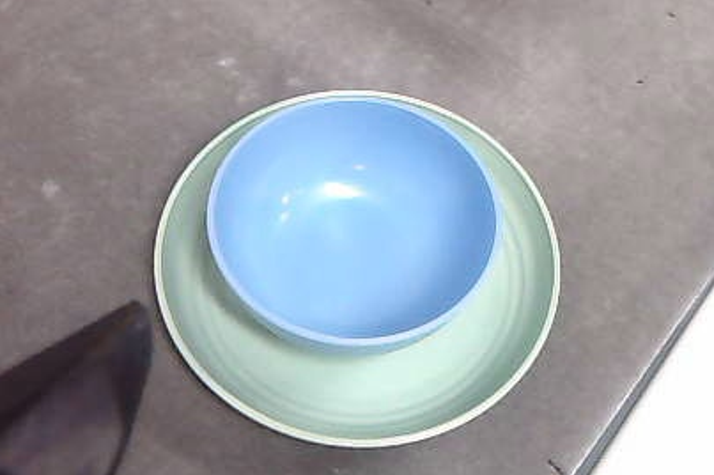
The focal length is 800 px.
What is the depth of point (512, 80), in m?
0.528
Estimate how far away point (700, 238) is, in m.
0.474
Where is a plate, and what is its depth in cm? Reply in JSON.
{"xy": [518, 288], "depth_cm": 42.0}
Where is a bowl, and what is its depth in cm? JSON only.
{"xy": [351, 215], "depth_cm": 43.8}
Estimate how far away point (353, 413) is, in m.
0.366
